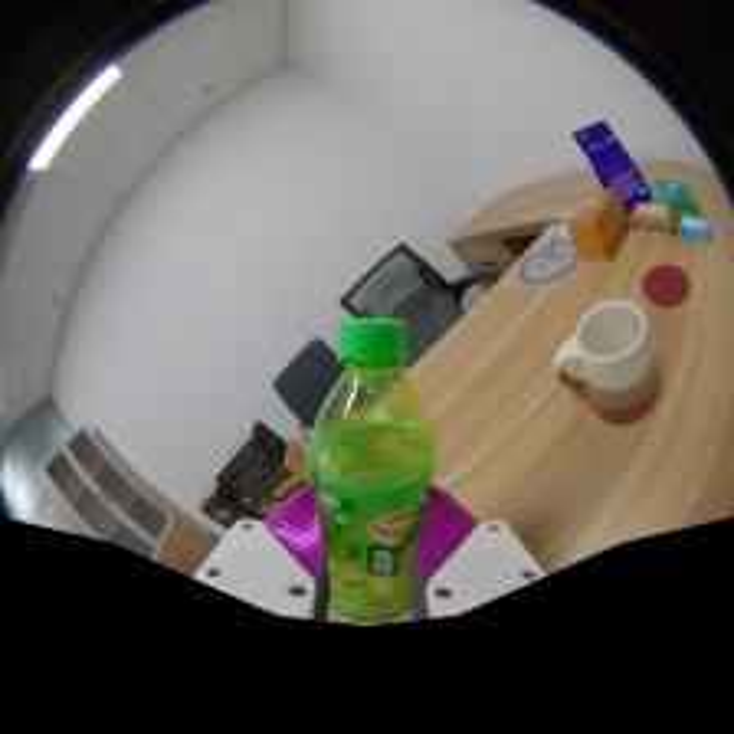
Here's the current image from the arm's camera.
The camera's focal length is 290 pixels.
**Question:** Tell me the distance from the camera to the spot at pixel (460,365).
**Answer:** 44.2 cm from the camera.

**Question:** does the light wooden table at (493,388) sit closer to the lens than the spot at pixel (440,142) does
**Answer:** yes

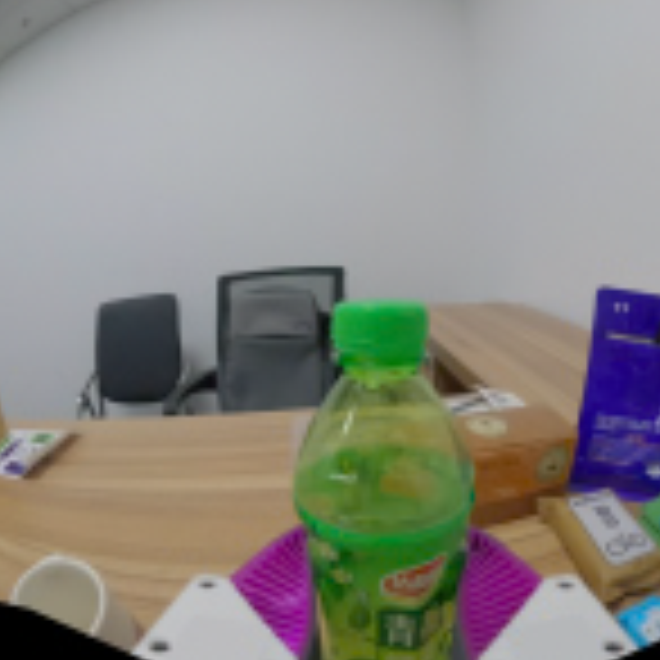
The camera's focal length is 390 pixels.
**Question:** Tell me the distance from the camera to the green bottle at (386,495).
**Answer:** 8.0 cm from the camera.

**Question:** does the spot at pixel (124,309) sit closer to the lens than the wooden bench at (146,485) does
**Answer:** no

